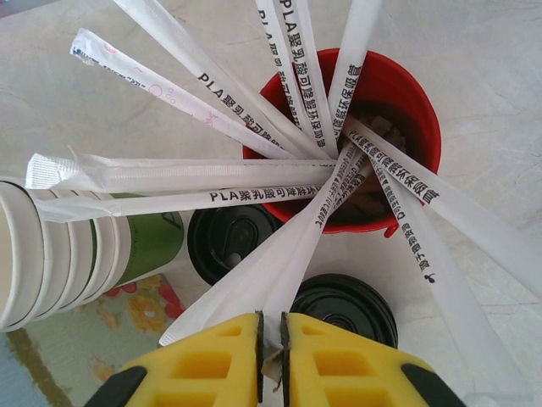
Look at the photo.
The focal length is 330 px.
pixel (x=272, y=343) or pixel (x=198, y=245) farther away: pixel (x=198, y=245)
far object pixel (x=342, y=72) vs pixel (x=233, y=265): pixel (x=233, y=265)
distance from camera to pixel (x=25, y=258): 16.1 cm
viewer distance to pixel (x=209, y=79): 15.0 cm
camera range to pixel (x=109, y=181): 12.7 cm
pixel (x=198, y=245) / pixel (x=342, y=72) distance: 19.5 cm
